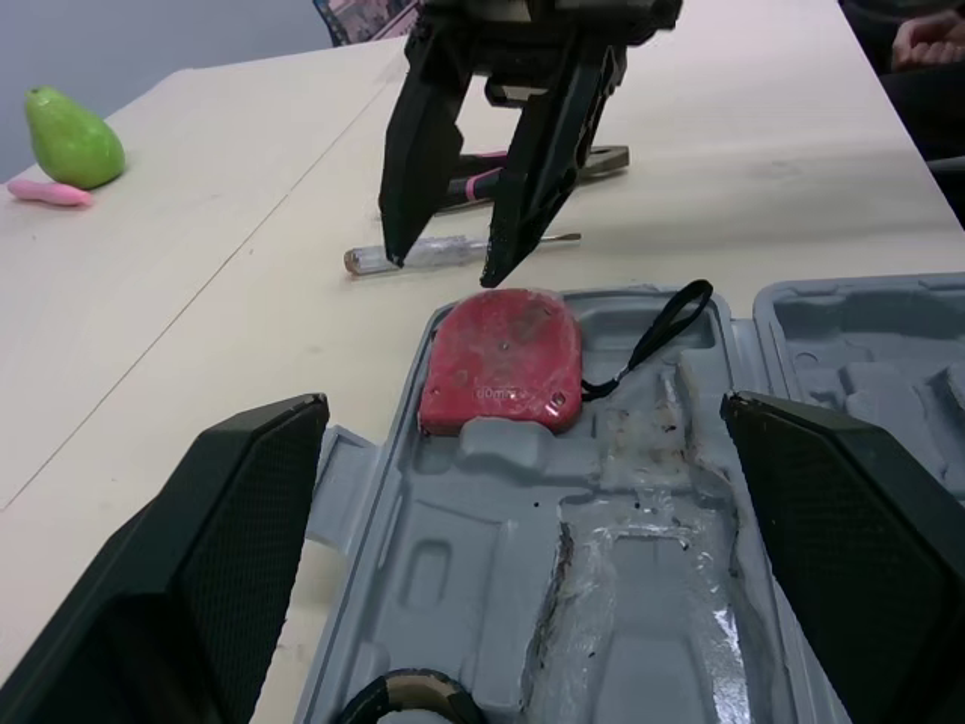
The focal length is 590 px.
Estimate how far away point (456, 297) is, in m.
0.304
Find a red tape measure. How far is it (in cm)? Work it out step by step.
Position in the image: (504, 359)
Opposite edges: (428, 361), (581, 361)
Size in pixels = 581 - 428 = 153 px
Actual size: about 5.9 cm
Depth = focal length * actual size / size in pixels = 590 * 5.9 / 153 = 22.8 cm
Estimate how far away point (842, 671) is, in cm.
7.1
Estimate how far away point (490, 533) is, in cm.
19.1
